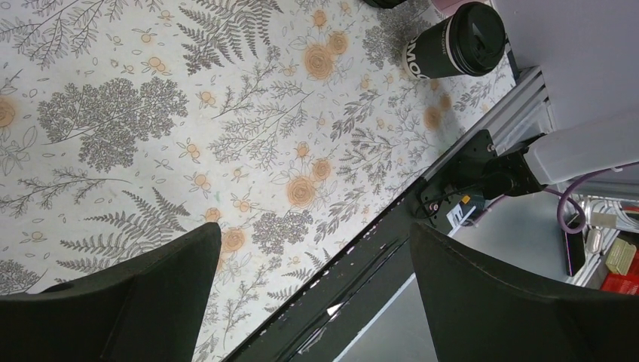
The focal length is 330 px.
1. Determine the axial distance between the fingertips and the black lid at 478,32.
315 mm
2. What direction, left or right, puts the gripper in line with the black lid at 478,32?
right
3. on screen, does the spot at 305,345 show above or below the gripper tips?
below
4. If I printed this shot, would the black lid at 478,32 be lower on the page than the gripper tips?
no
